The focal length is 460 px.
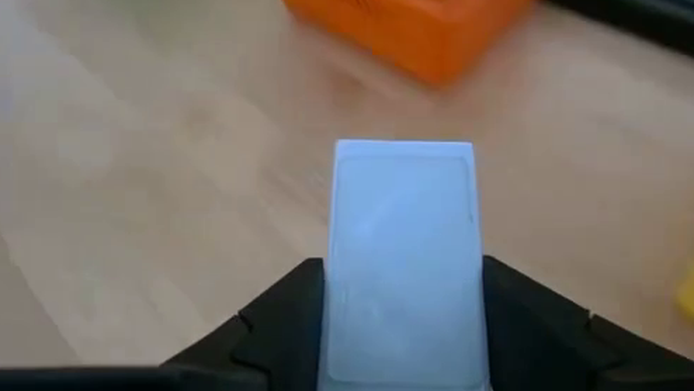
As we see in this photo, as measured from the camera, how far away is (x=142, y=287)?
0.204 m

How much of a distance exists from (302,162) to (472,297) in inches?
5.79

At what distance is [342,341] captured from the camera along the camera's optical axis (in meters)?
0.091

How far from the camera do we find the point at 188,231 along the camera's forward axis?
0.709 feet

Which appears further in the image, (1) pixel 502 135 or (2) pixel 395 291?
(1) pixel 502 135

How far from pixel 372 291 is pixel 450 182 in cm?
3.0

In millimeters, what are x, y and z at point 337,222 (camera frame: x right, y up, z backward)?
(-2, -6, -102)

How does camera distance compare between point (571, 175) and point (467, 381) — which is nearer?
point (467, 381)

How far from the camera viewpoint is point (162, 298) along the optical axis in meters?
0.200

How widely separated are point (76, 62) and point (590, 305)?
1.043 ft

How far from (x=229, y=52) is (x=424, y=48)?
12.4 centimetres

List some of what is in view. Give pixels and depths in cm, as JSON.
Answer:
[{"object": "flat white block", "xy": [408, 266], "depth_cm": 9.7}]

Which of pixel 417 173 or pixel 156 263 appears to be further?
pixel 156 263

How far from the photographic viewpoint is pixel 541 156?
0.209 metres

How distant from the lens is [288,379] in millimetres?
72

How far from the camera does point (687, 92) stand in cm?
21.6

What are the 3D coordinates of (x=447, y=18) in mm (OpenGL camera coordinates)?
(43, 75, -196)

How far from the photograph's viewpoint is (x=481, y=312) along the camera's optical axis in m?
0.094
